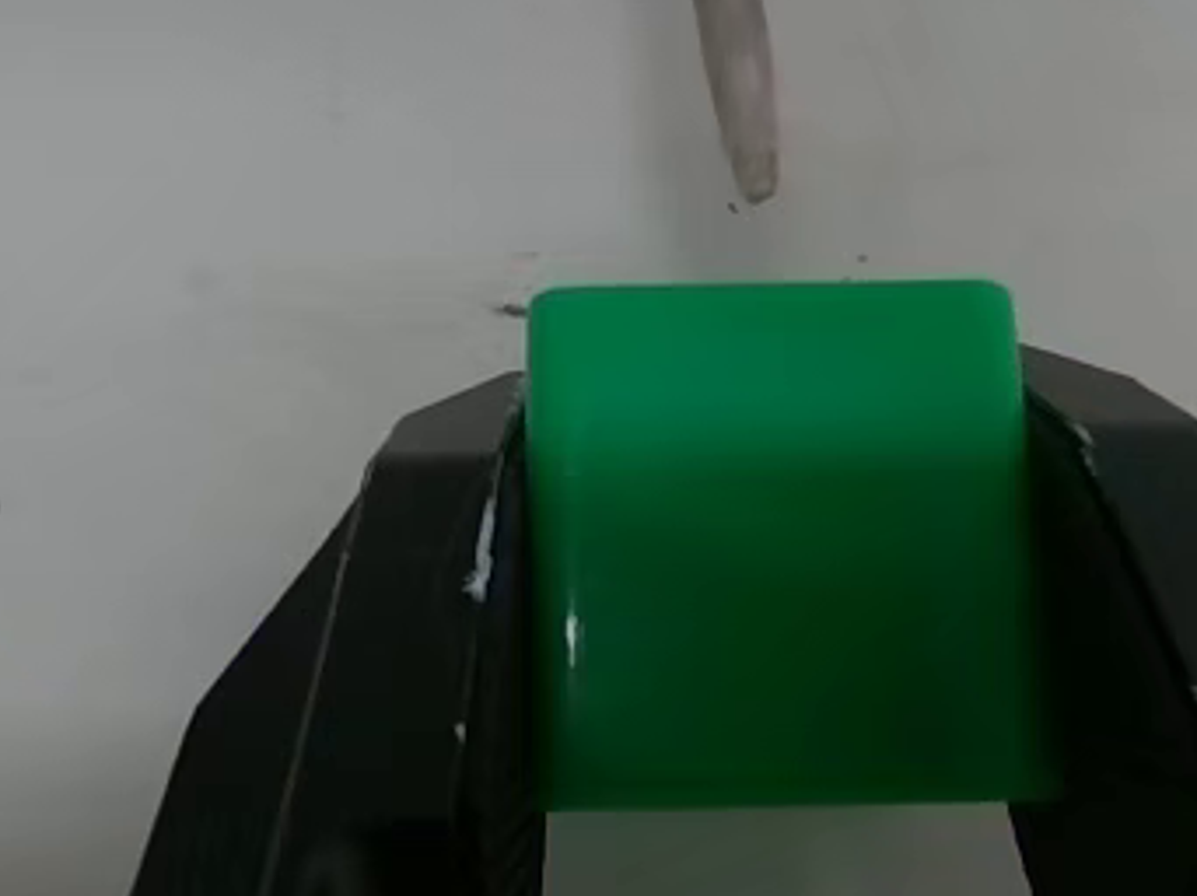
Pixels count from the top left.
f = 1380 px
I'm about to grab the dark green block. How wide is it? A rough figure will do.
3 centimetres
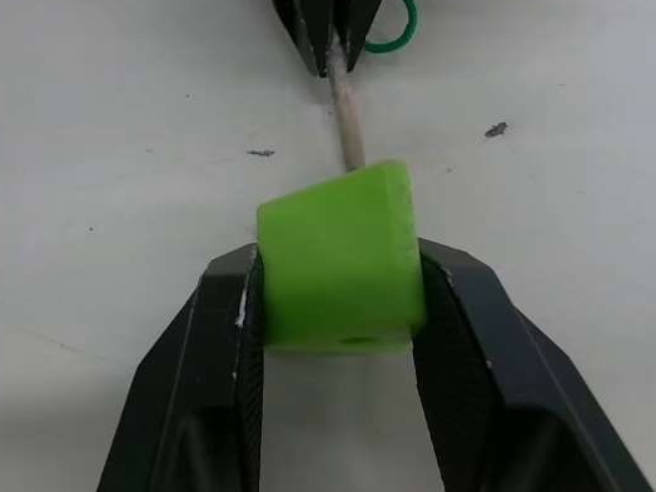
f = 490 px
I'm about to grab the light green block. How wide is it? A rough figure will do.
3 centimetres
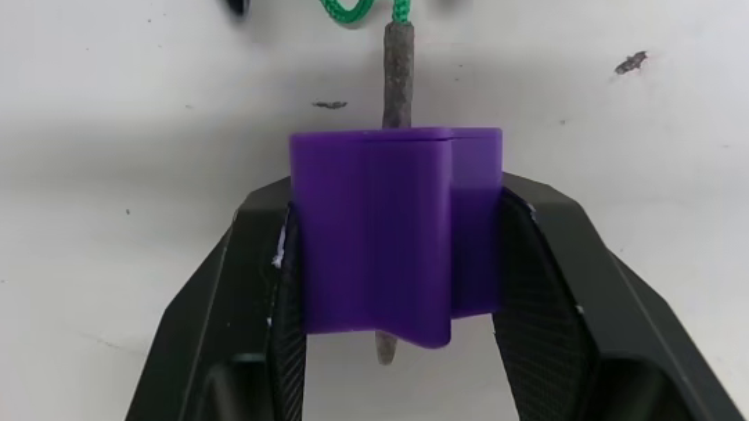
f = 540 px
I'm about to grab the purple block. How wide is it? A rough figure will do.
3 centimetres
